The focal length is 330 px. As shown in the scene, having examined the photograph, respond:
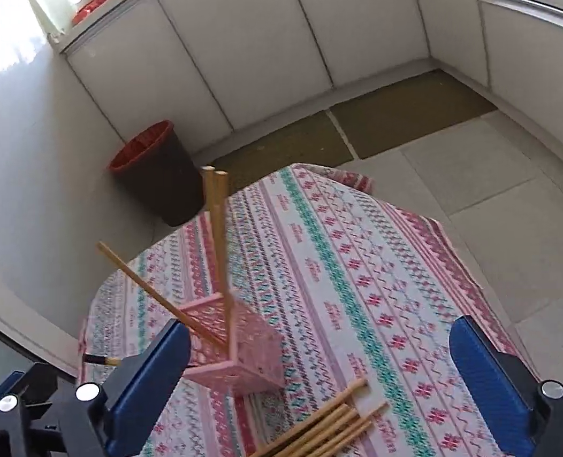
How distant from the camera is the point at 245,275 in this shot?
0.45 metres

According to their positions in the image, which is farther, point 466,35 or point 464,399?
point 466,35

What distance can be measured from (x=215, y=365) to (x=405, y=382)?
0.17 metres

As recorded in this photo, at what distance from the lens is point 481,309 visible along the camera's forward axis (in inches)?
11.02

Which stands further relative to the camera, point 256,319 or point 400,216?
point 400,216

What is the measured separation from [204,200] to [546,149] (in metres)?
1.08

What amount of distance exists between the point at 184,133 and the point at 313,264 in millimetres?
951

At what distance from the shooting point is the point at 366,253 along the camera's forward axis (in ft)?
1.27

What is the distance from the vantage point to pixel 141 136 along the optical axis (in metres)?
1.08

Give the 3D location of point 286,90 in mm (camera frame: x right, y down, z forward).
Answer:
(7, -495, 1109)

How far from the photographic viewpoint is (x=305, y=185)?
51.0cm

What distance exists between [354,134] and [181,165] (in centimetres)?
56.5

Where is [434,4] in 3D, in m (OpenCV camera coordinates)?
(0.465, -0.730, 0.791)

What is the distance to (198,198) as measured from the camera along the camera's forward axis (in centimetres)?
110.9

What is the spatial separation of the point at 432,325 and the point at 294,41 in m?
1.01

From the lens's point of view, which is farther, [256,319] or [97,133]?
[97,133]

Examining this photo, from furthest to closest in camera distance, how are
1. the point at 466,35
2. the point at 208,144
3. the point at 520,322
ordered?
1. the point at 208,144
2. the point at 466,35
3. the point at 520,322

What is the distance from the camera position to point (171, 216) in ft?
3.59

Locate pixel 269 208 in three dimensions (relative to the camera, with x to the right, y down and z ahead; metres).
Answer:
(-0.019, -0.030, 0.509)

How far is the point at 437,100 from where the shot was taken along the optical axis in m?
0.97

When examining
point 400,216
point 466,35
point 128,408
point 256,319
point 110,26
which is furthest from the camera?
point 110,26

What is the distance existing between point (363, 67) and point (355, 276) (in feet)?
3.18

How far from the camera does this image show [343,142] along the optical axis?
1.02m
